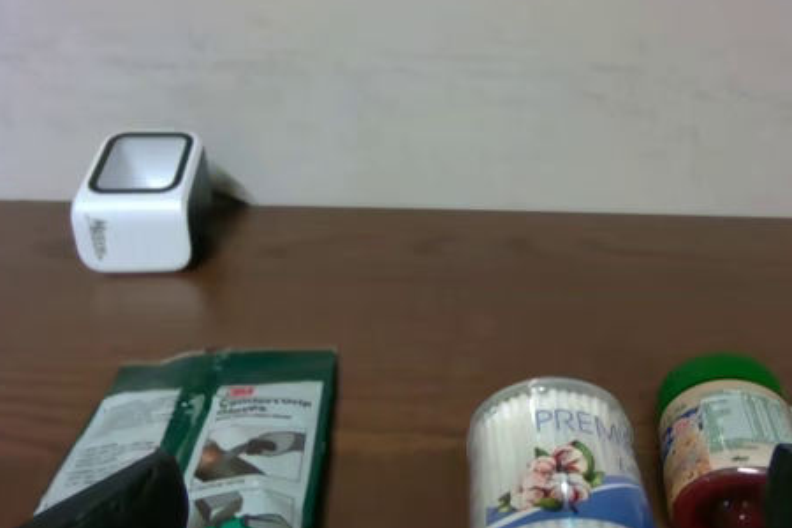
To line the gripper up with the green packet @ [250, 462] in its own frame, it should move 10.7 cm to the left and 12.3 cm down.
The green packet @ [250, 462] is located 22.1 cm from the end effector's fingertips.
